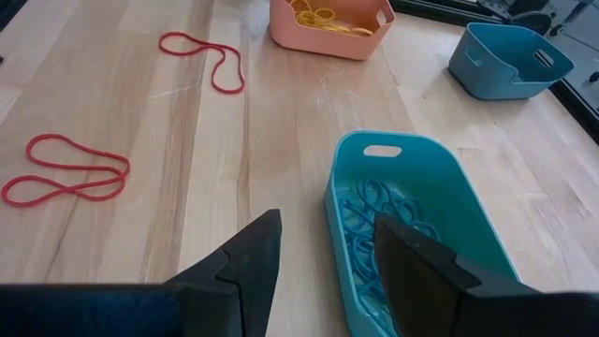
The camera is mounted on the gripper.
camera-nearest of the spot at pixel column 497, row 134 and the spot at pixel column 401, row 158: spot at pixel column 401, row 158
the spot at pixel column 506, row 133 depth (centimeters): 38.8
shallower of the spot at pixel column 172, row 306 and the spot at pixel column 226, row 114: spot at pixel column 172, row 306
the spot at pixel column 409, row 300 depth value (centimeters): 7.8
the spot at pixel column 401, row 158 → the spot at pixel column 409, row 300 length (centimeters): 19.2
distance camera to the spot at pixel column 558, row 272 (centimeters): 27.5
